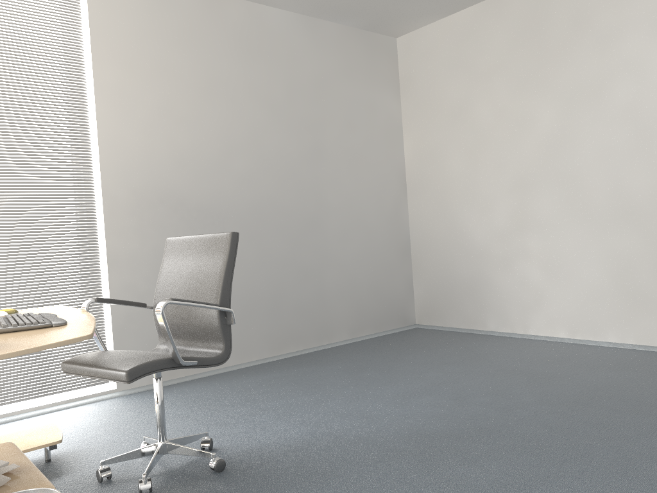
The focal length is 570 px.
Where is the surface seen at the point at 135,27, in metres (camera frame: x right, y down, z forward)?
(-1.39, -1.57, 4.09)

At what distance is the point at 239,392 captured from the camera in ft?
12.4

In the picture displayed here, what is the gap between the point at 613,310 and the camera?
14.3ft

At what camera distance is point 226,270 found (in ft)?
8.55

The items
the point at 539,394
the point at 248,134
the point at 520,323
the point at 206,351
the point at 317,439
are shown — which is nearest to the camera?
the point at 206,351

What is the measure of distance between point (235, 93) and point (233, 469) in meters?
3.08

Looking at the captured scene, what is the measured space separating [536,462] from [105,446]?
2.08m

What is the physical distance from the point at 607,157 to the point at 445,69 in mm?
1800

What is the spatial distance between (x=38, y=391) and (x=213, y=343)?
178cm

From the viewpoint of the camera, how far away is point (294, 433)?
291 centimetres

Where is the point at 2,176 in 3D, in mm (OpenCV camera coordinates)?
(-2050, -437, 3576)

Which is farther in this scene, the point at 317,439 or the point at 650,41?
the point at 650,41

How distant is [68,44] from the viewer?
152 inches

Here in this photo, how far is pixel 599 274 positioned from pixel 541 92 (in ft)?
5.10

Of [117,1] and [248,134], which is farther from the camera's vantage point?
[248,134]

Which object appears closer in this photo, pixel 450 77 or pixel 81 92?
pixel 81 92

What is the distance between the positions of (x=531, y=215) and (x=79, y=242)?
3561 mm

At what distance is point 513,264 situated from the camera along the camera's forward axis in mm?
4998

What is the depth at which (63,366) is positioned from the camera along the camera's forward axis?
2.44 meters

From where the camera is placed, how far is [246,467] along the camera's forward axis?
2.52 metres

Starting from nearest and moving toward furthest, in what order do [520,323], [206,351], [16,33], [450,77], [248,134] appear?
1. [206,351]
2. [16,33]
3. [248,134]
4. [520,323]
5. [450,77]

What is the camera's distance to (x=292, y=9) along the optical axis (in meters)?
4.95

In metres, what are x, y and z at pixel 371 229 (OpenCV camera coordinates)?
(0.42, -0.17, 5.54)
